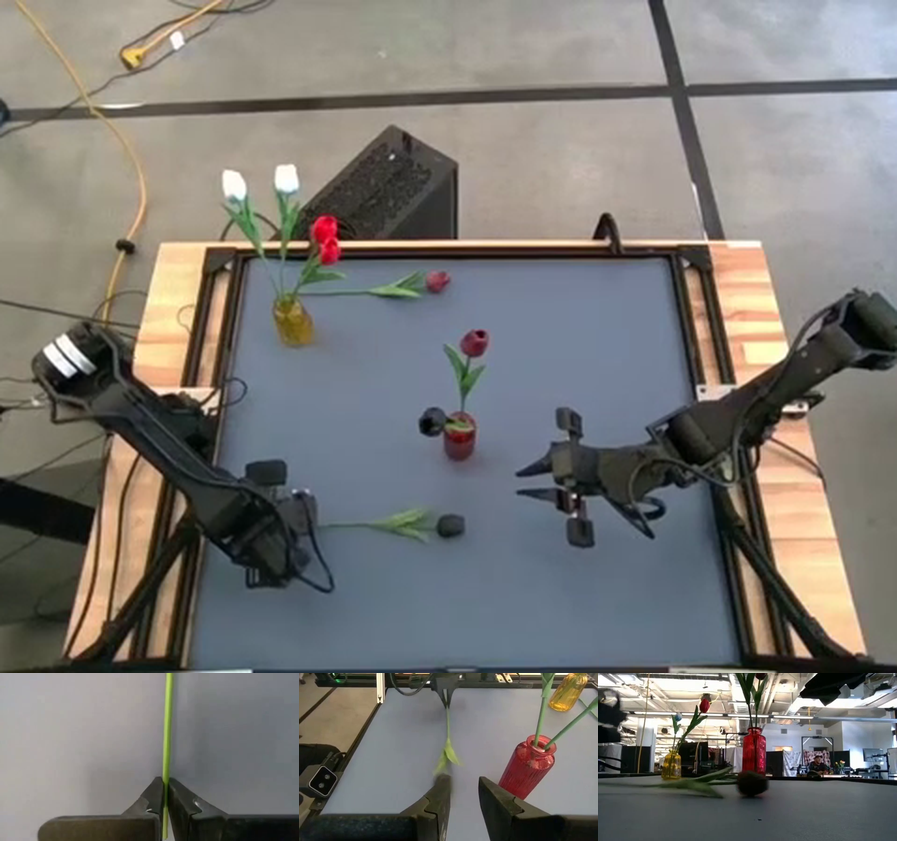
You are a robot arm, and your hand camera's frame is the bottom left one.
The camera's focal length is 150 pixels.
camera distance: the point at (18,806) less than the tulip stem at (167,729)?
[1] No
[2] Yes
1
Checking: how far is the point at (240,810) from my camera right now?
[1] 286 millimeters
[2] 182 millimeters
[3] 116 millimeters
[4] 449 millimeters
3
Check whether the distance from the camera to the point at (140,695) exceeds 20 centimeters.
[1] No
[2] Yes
1
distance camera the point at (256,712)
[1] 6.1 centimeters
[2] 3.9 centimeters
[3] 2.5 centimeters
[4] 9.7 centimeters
4
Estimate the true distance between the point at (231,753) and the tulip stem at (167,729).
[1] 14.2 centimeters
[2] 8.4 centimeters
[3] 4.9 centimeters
3
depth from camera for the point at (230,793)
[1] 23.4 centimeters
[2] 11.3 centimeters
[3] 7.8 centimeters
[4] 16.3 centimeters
2
